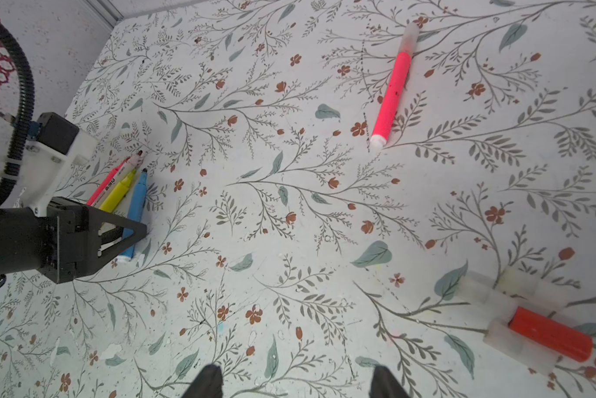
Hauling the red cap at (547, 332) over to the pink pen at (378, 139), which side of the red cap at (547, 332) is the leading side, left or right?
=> left
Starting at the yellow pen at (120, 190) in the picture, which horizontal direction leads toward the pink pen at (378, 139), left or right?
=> right
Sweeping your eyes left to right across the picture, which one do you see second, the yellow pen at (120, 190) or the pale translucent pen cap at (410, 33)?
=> the pale translucent pen cap
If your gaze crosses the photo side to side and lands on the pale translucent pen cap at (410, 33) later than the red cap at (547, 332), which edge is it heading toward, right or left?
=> left
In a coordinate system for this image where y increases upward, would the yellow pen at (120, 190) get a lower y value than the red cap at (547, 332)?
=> no
